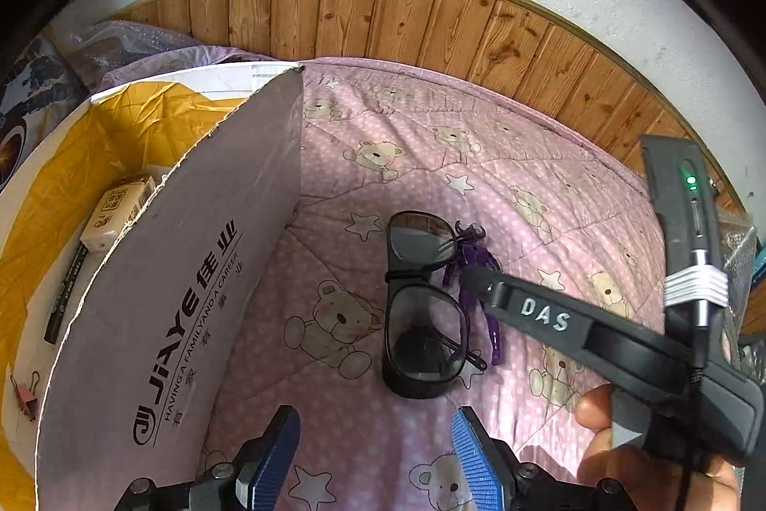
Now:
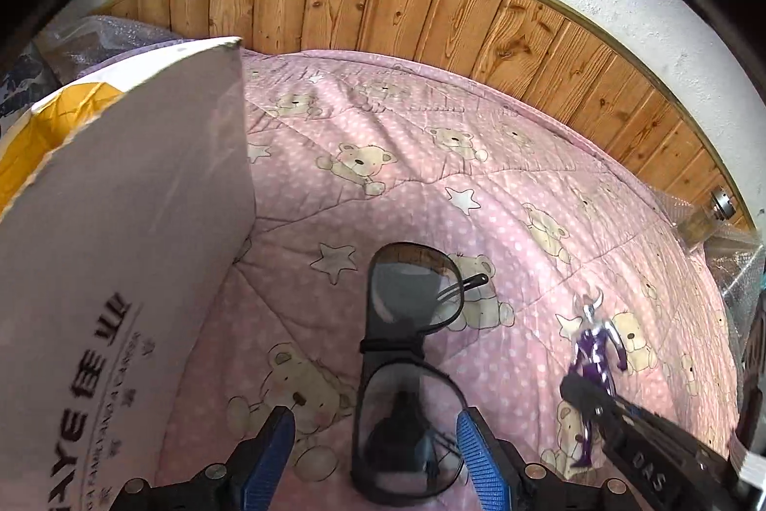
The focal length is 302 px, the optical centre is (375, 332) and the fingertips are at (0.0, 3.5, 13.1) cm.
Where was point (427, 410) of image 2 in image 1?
[436, 322]
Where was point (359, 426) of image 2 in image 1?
[388, 335]
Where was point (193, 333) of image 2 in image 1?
[257, 275]
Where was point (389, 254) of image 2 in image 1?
[401, 218]
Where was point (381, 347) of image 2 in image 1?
[400, 276]
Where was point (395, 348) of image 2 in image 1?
[410, 275]
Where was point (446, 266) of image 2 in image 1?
[445, 229]
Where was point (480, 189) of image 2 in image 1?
[473, 175]
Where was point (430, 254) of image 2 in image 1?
[434, 221]
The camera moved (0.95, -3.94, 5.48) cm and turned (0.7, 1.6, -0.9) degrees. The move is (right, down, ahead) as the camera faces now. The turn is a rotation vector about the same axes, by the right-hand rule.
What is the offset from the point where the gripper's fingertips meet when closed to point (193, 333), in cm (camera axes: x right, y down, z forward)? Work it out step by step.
Match in image 1: (257, 275)
Lens distortion: too large to triangulate
Estimated depth ≈ 13.1 cm
Right of the camera ≈ -9.1 cm
Down from the camera ≈ 0.0 cm
From the fingertips = (right, down, depth) - fingertips = (-9.1, 0.0, 13.1) - (0.0, 3.5, 13.1) = (-9.1, -3.5, 0.0) cm
If I closed now, would that point be between the fingertips? no
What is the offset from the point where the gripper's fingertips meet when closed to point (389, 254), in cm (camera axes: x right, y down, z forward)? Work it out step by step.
Match in image 1: (401, 218)
Lens distortion: too large to triangulate
Estimated depth ≈ 16.0 cm
Right of the camera = (x - centre x) * depth / focal length = (389 - 375) * 16.0 / 302 = 0.7 cm
Down from the camera = (y - centre y) * depth / focal length = (254 - 332) * 16.0 / 302 = -4.1 cm
From the fingertips = (right, down, depth) - fingertips = (0.7, -4.1, 16.0) - (0.0, 3.5, 13.1) = (0.7, -7.6, 2.9) cm
If I closed now, would that point be between the fingertips? no
